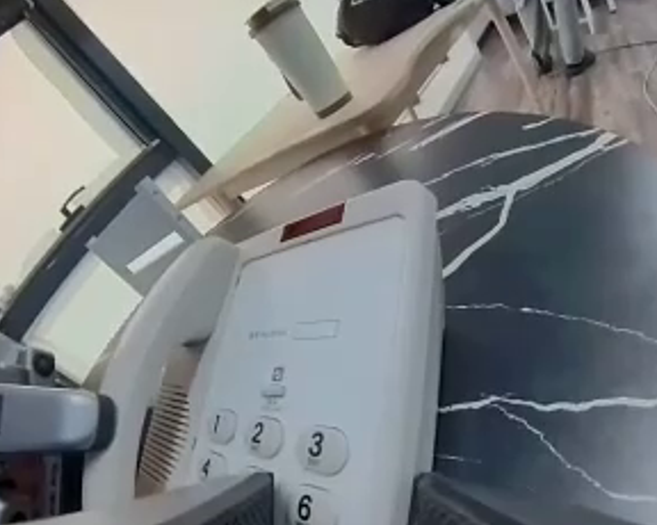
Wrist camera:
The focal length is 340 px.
Input: camera to the telephone at (322, 354) distance pls
[centimeters] No need to be exact.
Output: 11cm
Input: Please verify whether the lens is less than 29cm from the paper cup at (297, 53).
Output: no
Input: Quick sanity check: pixel (174, 249) more than 50cm out from the camera?
Output: yes
